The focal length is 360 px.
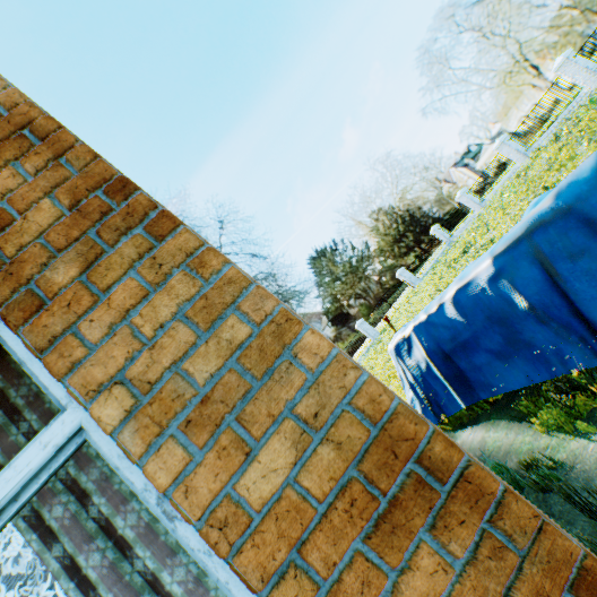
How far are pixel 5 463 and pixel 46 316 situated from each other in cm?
70

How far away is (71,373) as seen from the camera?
1.31 metres

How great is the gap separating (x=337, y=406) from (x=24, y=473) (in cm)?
109

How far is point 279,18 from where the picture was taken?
57.7 metres

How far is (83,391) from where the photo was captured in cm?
126

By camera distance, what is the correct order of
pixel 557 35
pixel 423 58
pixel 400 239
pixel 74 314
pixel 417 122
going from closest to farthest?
1. pixel 74 314
2. pixel 557 35
3. pixel 423 58
4. pixel 417 122
5. pixel 400 239

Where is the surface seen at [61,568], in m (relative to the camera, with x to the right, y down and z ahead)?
(-0.91, 1.03, 1.40)

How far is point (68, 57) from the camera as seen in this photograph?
56.0 metres

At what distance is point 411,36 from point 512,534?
7225 cm

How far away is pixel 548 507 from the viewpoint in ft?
9.62

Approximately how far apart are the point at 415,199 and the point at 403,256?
11635mm

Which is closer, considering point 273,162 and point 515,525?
point 515,525

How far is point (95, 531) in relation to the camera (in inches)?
56.7

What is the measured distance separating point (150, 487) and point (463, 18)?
72065 millimetres

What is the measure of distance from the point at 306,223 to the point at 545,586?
259 ft

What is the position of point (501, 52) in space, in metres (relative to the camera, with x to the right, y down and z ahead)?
(30.73, -37.42, 54.27)

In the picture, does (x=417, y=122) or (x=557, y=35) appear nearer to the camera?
(x=557, y=35)

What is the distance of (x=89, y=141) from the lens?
2522 inches

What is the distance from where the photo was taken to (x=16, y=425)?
5.08 ft

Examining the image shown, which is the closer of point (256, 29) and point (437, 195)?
point (256, 29)

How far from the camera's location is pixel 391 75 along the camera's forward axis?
61.0 meters

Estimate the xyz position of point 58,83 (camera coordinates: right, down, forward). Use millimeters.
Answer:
(-40473, -36302, 57559)

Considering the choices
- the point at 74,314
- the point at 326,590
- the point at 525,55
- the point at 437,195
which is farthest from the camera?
the point at 437,195
